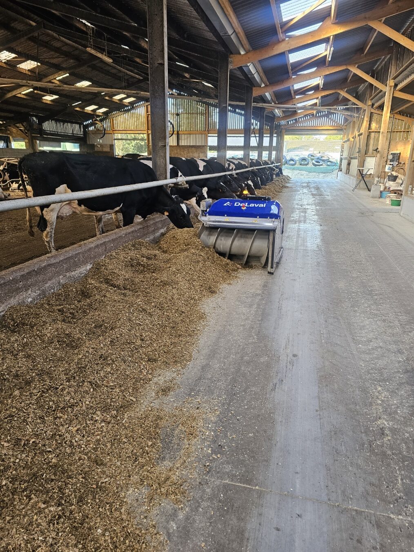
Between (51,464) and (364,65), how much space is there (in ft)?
74.9

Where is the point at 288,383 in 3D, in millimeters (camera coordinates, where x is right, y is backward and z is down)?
(560, -2410, 740)

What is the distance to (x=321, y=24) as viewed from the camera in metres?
9.98

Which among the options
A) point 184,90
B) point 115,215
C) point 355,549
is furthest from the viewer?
point 184,90

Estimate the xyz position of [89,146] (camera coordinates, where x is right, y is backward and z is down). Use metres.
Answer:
(-10.17, -30.23, -11.23)

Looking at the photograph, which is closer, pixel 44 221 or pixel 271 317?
pixel 271 317

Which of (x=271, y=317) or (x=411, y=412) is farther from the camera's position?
(x=271, y=317)

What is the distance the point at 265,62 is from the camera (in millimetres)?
13273

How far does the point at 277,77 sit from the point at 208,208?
13.8 metres

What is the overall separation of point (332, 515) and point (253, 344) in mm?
1477

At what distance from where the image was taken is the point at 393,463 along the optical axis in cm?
178

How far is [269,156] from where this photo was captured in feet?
89.8

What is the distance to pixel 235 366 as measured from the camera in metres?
2.61

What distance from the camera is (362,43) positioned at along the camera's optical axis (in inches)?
543

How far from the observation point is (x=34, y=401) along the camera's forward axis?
193cm

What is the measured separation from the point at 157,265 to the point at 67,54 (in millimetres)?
15404

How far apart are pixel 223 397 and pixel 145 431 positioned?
564 mm

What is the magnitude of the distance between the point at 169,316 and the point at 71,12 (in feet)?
27.4

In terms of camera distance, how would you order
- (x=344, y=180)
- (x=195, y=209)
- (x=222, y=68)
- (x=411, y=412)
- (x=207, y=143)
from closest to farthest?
(x=411, y=412), (x=195, y=209), (x=222, y=68), (x=344, y=180), (x=207, y=143)

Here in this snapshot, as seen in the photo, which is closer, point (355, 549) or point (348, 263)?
point (355, 549)

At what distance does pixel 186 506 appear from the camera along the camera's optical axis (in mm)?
1535

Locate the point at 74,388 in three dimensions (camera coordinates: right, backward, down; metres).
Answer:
(-0.79, -2.08, 0.67)

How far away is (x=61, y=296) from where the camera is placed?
3254 mm
